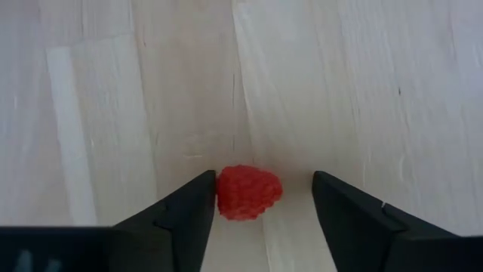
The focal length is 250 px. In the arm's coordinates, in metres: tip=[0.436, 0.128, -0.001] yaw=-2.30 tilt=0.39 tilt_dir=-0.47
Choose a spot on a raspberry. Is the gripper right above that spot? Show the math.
Raspberry: pixel (248, 192)
Where the gripper would land: (266, 181)
Error right in the image ≈ -0.006 m
Error up in the image ≈ -0.002 m
Image right, in the arm's axes = (cos(yaw), sin(yaw)) = (cos(-2.30), sin(-2.30)) = (-0.666, -0.746)
Image up, in the arm's axes = (-sin(yaw), cos(yaw)) = (0.746, -0.666)
Move = error right × image right + error up × image up = -0.006 × (-0.666, -0.746) + (-0.002) × (0.746, -0.666) = (0.003, 0.006) m
New position = tip + move = (0.436, 0.128) + (0.003, 0.006) = (0.439, 0.134) m
Length of the move = √(0.003² + 0.006²) = 0.007 m
Lined up (within 0.02 m)? 0.007 < 0.02, so yes
